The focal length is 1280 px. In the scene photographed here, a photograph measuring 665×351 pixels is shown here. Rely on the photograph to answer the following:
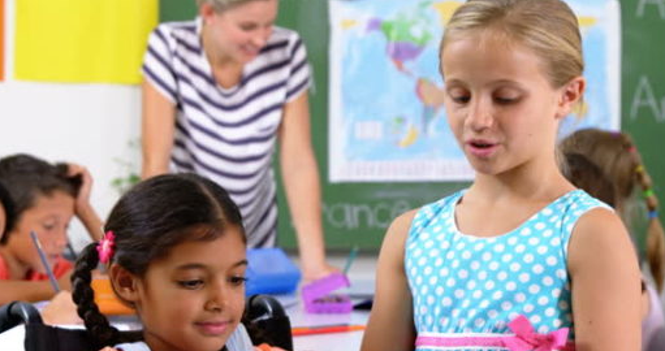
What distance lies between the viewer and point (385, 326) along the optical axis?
4.96 ft

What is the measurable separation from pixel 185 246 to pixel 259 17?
201 cm

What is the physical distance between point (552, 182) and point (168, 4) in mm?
3323

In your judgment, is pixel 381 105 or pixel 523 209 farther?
pixel 381 105

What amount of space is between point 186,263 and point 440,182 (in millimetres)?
2982

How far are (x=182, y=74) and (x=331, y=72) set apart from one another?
978mm

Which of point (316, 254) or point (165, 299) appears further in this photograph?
point (316, 254)

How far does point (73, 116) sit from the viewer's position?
4651 mm

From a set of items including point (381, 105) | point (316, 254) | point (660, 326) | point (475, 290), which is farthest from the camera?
point (381, 105)

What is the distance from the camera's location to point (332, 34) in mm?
4559

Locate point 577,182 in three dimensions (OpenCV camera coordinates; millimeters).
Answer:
(461, 14, 2426)

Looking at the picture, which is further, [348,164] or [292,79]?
[348,164]

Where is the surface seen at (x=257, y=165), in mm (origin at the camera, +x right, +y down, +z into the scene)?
(-225, -29, 3802)

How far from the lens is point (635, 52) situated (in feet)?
14.6

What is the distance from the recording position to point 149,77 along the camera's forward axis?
3.68 m

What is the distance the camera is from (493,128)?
133cm

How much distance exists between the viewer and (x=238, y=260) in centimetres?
162

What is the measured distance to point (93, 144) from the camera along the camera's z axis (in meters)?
4.63

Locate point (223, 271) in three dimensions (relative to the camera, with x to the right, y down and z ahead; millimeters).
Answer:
(-138, 121, 1603)

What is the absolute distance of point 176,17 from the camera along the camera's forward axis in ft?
15.0

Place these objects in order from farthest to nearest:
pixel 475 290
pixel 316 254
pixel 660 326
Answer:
1. pixel 316 254
2. pixel 660 326
3. pixel 475 290

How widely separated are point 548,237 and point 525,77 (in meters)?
0.17

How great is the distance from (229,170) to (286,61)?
1.19 feet
